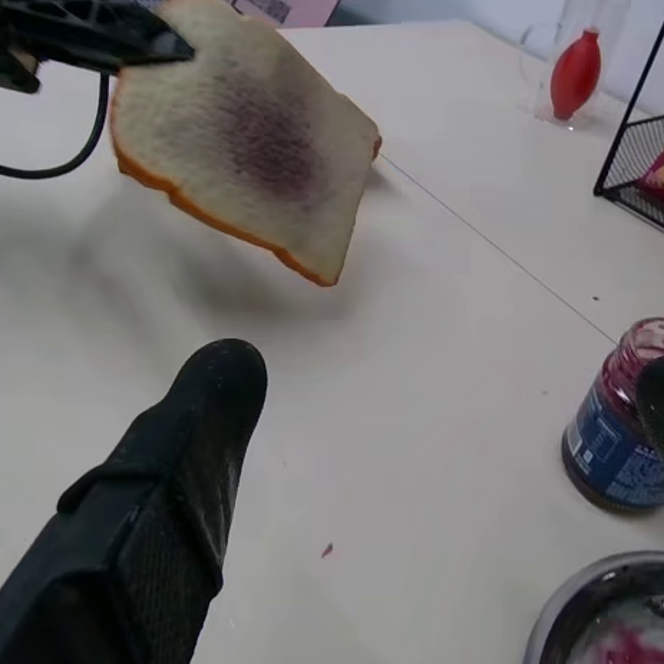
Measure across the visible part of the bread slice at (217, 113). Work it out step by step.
Physical size ≈ 14.6 cm
Opposite edges: (133, 67), (362, 192)
Size in the image = √((362 - 133)² + (192 - 67)²) = 261 px
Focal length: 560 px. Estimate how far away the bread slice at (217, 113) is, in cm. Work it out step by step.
Depth = focal length × physical size / size in the image = 560 × 14.6 / 261 = 31.3 cm
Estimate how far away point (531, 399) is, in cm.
32.3
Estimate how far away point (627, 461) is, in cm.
25.7
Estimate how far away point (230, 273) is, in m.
0.36
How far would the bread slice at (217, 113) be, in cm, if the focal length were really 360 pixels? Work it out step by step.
Depth = focal length × physical size / size in the image = 360 × 14.6 / 261 = 20.1 cm
